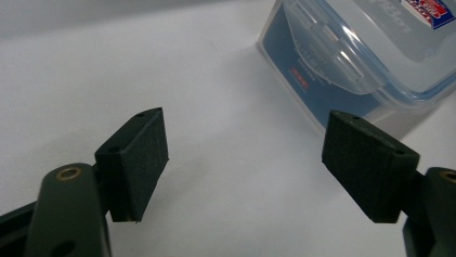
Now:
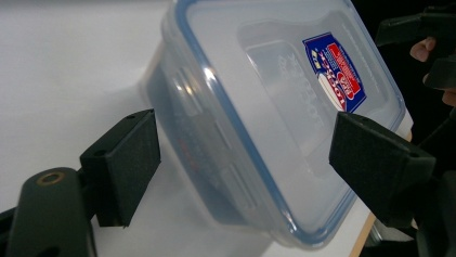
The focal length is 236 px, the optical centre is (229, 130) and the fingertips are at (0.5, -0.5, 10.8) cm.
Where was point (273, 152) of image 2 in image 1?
[372, 42]
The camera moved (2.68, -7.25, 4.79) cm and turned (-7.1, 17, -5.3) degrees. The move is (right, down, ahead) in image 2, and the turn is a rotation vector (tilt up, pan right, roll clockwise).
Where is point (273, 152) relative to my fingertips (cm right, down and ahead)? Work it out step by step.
Match in image 1: (372, 42)
Lens distortion: small
Corrected for the turn = (372, 42) rotated by (7.1, -17, 5.3) degrees = (301, 30)
Parallax in y = 30 - 152 = -122 px
Pixels from centre = 30 - 130 = -100 px
Depth = (focal length * move down - pixels from centre * move ahead) / parallax = (236 * (-7.25) - (-100) * 4.79) / (-122) = (-1711 - (-479)) / (-122) = -1232 / (-122) = 10.1 cm
Right of the camera = (x - centre x) * depth / focal length = (273 - 229) * 10.1 / 236 = 1.9 cm
Down from the camera = (y - centre y) * depth / focal length = (152 - 130) * 10.1 / 236 = 0.9 cm
Offset = (right, down, depth) - fingertips = (1.9, 0.9, 10.1) - (0.5, -0.5, 10.8) = (1.4, 1.4, -0.7) cm
If I closed now, would that point be between the fingertips? maybe
